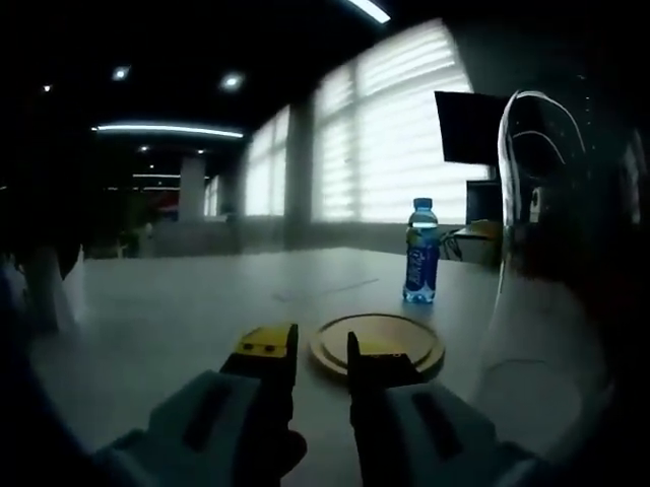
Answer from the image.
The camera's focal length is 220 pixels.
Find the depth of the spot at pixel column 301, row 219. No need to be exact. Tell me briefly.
Somewhere near 2.6 m.
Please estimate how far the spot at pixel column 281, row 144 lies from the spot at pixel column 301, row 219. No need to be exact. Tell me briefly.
The distance is about 1.3 m.
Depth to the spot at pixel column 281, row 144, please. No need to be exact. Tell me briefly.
Approximately 3.0 m.
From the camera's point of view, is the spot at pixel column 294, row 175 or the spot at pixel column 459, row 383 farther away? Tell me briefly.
The spot at pixel column 294, row 175, it's more distant.
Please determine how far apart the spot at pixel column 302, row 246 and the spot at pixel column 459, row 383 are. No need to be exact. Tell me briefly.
Roughly 2.4 m.
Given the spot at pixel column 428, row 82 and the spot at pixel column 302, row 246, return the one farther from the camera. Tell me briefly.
It's the spot at pixel column 302, row 246.
